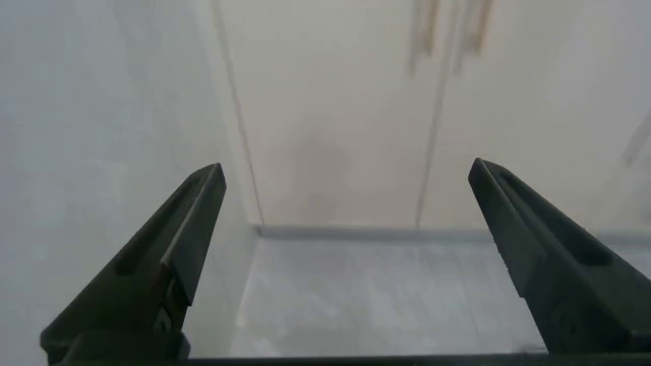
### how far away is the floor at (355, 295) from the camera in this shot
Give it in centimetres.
Estimated at 83.0 centimetres.

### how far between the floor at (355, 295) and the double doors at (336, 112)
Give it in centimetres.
It comes to 46.1 centimetres.

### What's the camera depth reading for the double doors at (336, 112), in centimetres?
Depth: 66.1 centimetres.

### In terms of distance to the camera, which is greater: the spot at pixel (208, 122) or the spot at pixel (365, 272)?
The spot at pixel (365, 272) sits farther back.

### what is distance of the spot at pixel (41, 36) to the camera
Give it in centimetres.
I'd estimate 29.4 centimetres.

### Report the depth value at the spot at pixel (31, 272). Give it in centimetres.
The depth is 28.7 centimetres.

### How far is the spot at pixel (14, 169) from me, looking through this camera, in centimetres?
Roughly 27.2 centimetres from the viewpoint.

